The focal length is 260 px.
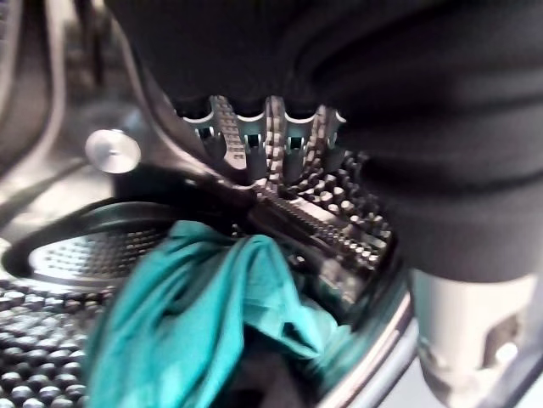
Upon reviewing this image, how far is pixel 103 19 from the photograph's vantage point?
165 mm

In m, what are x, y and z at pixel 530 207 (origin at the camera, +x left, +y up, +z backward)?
(-0.060, 0.003, -0.062)

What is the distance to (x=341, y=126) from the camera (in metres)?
0.08

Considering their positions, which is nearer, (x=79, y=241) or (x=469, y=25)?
(x=469, y=25)

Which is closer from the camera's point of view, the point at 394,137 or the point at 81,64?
the point at 394,137

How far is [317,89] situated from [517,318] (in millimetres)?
100

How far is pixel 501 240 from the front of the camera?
6.7 centimetres

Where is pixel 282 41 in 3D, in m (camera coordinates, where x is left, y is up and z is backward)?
(-0.001, 0.042, -0.063)

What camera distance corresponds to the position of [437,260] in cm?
8.1

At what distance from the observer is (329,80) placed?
6.7 cm

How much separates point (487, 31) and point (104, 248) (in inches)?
8.81

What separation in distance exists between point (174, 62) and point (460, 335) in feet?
0.43

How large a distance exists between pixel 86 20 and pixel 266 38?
0.17 meters

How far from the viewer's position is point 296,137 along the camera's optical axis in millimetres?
143

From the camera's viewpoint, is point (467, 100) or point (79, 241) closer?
point (467, 100)

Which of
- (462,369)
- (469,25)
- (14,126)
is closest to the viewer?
(469,25)

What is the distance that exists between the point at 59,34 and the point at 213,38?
16.3 centimetres

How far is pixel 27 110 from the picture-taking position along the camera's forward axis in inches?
6.34

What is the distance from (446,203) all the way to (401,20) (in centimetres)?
4.2

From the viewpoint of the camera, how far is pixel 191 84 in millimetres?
87

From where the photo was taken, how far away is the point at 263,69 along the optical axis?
74mm

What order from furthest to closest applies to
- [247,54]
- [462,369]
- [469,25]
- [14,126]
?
[14,126]
[462,369]
[247,54]
[469,25]

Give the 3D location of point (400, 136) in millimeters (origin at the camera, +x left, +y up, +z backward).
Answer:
(-29, 20, -63)
